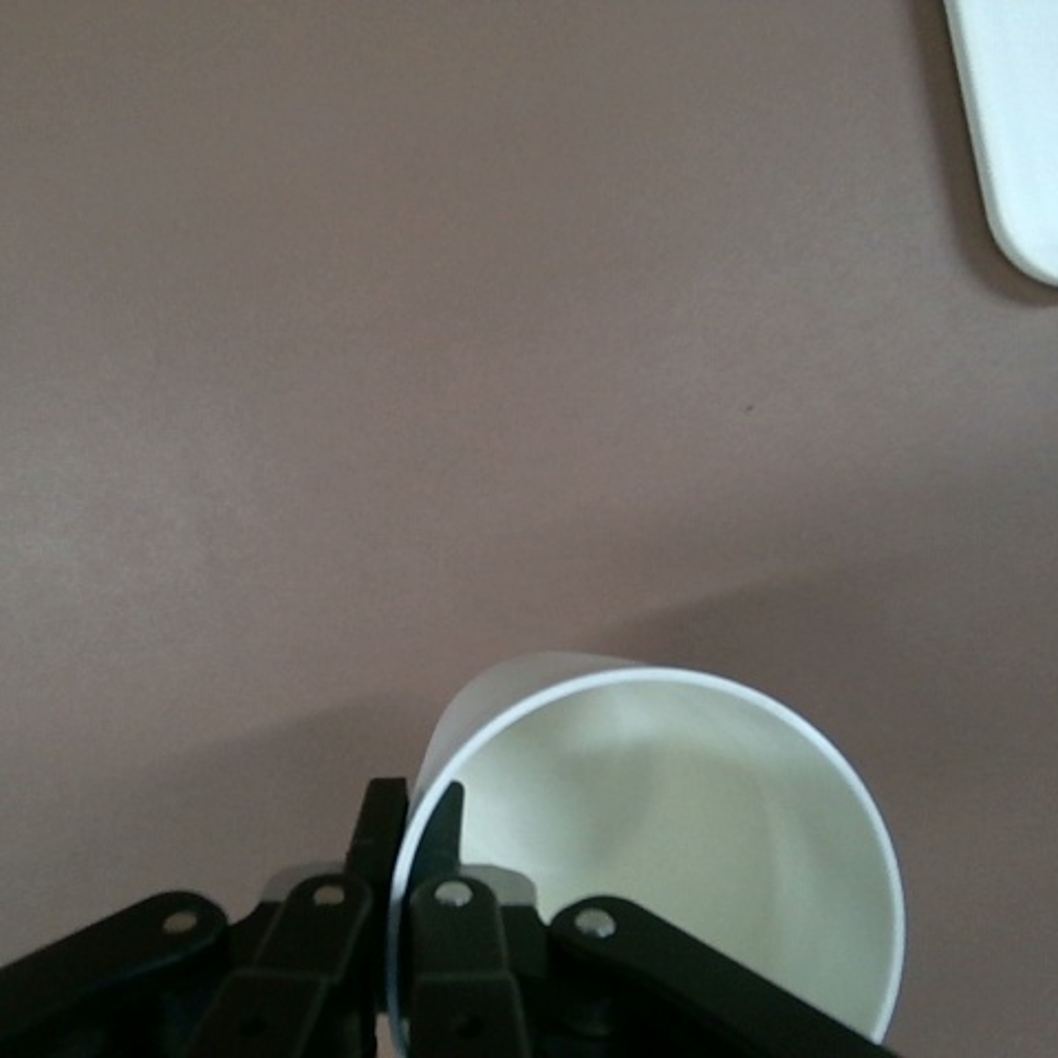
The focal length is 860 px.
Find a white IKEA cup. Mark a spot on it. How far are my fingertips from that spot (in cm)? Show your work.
Where the fingertips would meet: at (411, 861), depth ~ 16.4 cm
White IKEA cup: at (671, 792), depth ~ 19.9 cm
Forward = object depth - fingertip depth = 19.9 - 16.4 = 3.5 cm
Right of the fingertips ~ 5.8 cm
Down from the fingertips ~ -0.3 cm
Straight-line distance = sqrt(forward**2 + right**2 + down**2) = sqrt(3.5**2 + 5.8**2 + (-0.3)**2) = 6.8 cm
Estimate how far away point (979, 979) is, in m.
0.309
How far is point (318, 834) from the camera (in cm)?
30.6
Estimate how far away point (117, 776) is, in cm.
30.5
